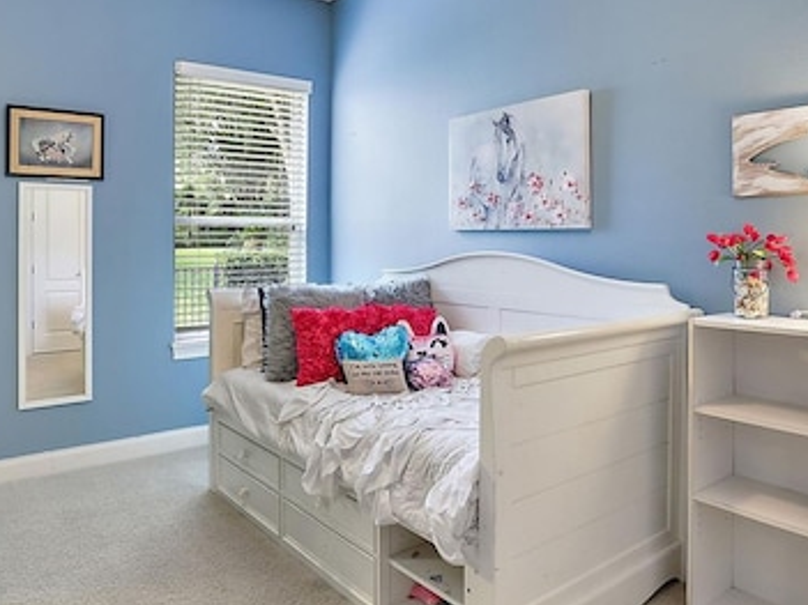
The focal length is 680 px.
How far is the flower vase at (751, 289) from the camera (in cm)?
214.1
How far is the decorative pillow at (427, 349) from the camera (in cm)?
281.2
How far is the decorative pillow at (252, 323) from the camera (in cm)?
313.8
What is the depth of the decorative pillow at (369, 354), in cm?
273.6
